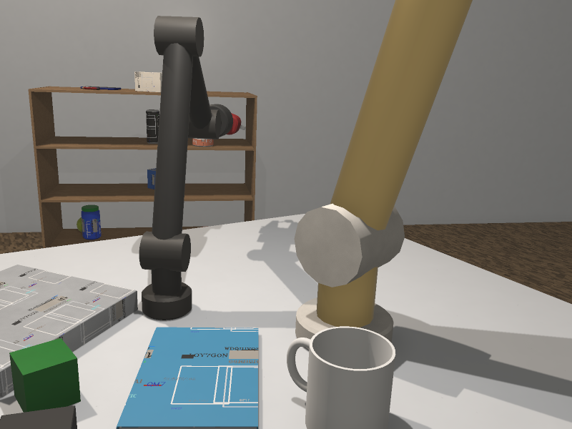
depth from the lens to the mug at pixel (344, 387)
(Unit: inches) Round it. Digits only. 19
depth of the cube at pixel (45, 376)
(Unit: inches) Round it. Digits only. 21
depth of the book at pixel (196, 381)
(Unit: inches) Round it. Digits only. 24
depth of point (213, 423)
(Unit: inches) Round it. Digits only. 21
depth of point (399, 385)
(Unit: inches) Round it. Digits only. 25
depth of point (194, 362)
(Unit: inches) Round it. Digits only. 25
